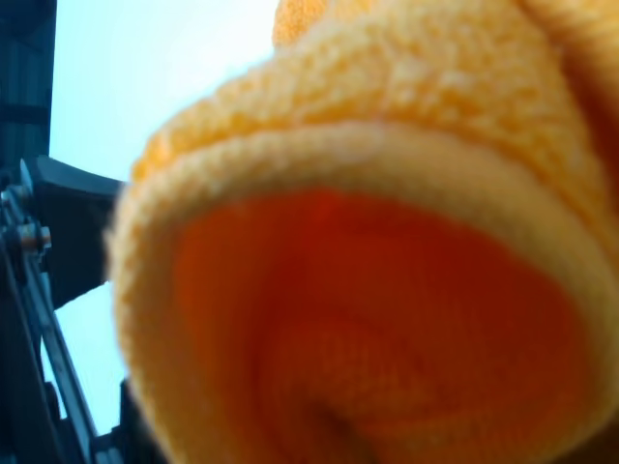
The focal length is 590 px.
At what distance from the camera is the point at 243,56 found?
0.254 meters

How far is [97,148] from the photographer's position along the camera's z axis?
1.279 ft

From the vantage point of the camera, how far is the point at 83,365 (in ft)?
1.494

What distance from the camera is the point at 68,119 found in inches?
16.78

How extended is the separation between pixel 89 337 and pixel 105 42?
0.696 ft

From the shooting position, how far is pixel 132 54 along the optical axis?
33.5cm

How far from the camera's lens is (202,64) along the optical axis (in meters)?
0.279

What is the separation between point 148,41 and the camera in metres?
0.318

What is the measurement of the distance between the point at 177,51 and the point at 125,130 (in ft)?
0.257

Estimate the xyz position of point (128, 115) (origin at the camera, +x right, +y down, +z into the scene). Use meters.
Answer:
(-0.107, -0.070, 0.347)

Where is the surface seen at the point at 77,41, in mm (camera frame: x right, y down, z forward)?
(-155, -129, 396)

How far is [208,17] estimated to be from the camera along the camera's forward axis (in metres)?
0.271

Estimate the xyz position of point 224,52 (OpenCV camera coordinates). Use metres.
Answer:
(-0.039, -0.081, 0.264)

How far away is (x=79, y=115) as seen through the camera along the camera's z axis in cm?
40.7
